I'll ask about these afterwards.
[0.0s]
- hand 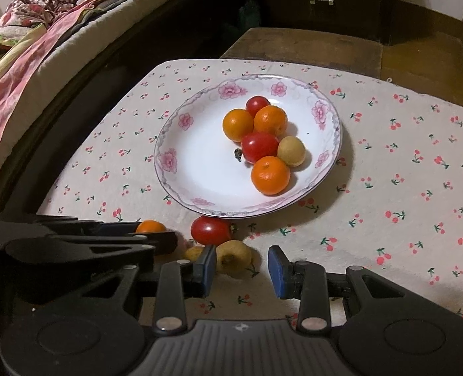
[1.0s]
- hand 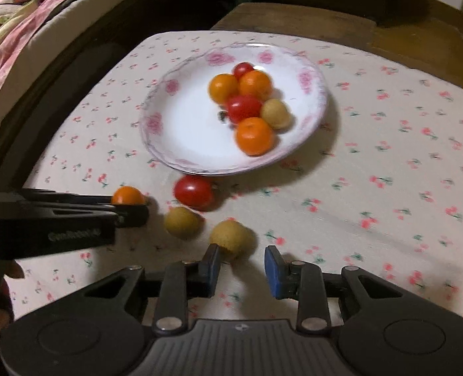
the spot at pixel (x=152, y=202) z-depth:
228mm
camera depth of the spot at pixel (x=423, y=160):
183mm
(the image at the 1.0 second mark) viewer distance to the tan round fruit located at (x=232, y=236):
177mm
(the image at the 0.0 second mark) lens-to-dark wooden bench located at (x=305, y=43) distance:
373mm
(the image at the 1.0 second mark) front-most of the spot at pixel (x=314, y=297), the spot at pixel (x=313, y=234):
The spot at pixel (x=314, y=297)
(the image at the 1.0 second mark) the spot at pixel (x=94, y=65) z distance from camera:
371mm
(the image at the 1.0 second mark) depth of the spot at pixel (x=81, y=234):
112mm
